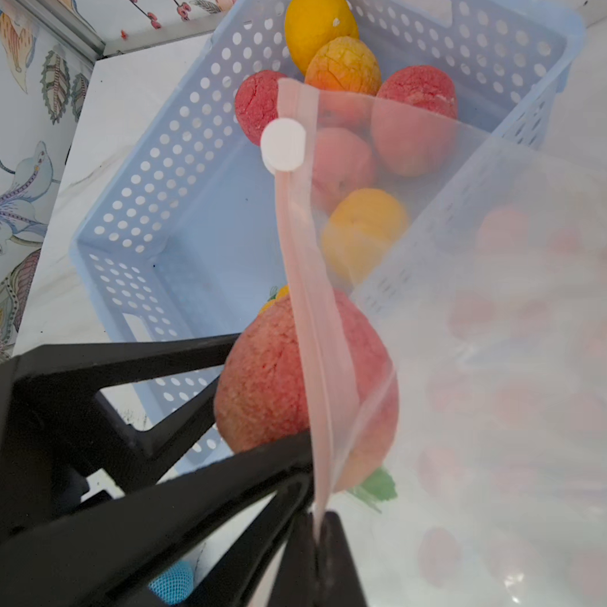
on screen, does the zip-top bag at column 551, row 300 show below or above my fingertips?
above
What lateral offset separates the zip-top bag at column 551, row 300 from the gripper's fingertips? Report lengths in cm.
right: 15.0
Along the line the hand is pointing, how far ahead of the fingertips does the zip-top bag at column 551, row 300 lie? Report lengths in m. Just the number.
0.164
